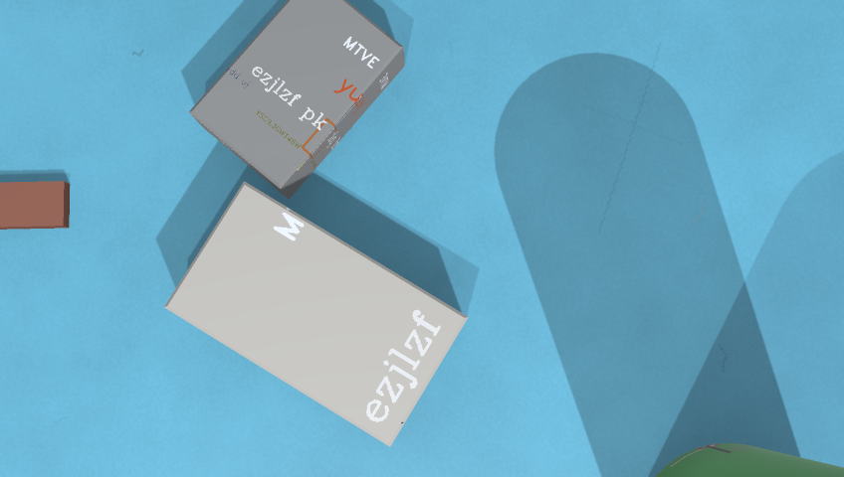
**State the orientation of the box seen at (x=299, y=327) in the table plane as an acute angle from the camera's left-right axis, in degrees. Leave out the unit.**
31

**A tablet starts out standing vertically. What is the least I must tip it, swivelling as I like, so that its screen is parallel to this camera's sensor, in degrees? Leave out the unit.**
83

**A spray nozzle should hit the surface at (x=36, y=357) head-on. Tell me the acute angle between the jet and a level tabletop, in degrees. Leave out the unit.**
90

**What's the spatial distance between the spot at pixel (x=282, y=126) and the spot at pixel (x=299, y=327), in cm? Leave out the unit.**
5.4

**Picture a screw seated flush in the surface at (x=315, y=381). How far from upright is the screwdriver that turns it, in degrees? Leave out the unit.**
0

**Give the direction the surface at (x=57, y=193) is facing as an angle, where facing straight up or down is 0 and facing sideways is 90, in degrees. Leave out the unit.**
0

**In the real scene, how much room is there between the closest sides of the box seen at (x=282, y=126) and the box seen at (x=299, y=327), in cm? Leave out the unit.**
0.4

